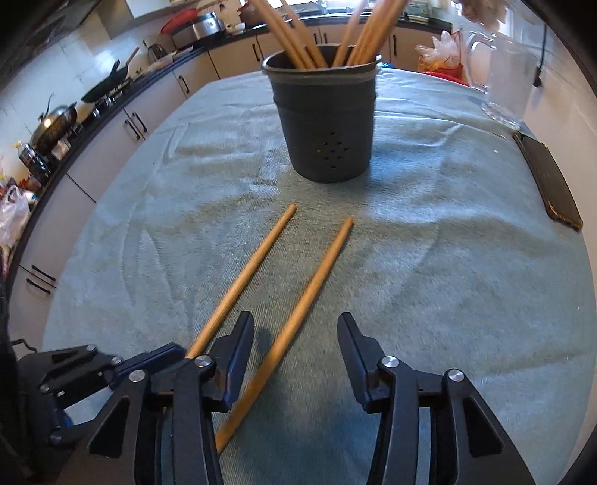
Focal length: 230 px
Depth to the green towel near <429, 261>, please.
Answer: about 0.138m
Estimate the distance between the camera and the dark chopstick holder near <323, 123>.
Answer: about 0.132m
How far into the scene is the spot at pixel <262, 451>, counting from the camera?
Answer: about 0.102m
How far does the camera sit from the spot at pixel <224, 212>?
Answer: about 0.192m
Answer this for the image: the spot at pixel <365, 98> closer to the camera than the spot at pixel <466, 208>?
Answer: yes
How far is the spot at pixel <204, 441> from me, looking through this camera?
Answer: about 0.043m
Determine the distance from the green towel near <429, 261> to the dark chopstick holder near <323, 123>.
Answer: about 0.117m
